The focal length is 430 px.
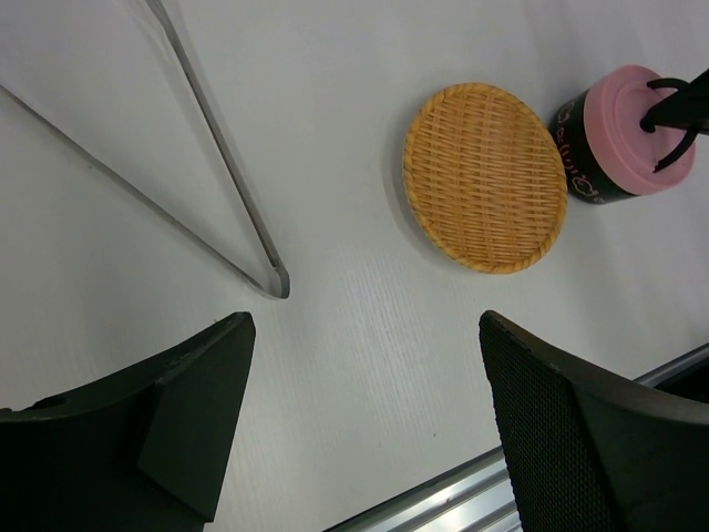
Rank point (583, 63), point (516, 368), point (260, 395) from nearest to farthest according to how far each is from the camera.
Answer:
point (516, 368)
point (260, 395)
point (583, 63)

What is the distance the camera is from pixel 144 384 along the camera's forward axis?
8.7cm

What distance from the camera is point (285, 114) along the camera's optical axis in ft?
1.147

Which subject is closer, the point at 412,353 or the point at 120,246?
the point at 120,246

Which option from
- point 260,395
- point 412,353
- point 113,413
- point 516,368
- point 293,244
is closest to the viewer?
point 113,413

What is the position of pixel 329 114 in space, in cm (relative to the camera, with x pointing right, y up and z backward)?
(-2.6, 12.8, -36.4)

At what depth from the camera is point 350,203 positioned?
36.2cm

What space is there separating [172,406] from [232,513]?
26.2 cm

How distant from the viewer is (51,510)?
0.061 metres

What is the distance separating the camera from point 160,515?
8.6 cm

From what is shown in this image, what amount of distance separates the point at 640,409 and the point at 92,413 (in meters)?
0.086

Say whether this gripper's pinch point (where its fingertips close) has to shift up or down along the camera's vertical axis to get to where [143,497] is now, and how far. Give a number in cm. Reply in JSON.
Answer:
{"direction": "down", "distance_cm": 2.4}

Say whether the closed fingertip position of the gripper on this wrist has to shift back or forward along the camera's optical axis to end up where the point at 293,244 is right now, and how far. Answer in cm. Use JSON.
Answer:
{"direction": "forward", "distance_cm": 19.1}

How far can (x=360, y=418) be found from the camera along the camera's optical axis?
34.4 centimetres

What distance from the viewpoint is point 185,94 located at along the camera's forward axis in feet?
1.059

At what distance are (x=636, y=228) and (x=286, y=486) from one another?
0.452 m

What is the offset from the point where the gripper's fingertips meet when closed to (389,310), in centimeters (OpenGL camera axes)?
(2.4, -1.8, -21.5)

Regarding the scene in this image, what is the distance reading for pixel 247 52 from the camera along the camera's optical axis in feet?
1.127

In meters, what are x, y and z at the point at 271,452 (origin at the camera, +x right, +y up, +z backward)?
(-0.065, -0.137, -0.317)

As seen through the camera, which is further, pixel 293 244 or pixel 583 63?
pixel 583 63

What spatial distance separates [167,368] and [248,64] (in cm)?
31.1

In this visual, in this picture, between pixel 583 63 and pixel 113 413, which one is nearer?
pixel 113 413

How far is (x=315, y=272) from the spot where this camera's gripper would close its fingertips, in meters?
0.199

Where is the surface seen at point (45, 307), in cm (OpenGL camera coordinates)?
(-20.3, -2.6, -27.6)

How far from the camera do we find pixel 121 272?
29.4 centimetres

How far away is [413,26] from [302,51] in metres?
0.117

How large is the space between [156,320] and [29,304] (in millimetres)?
76
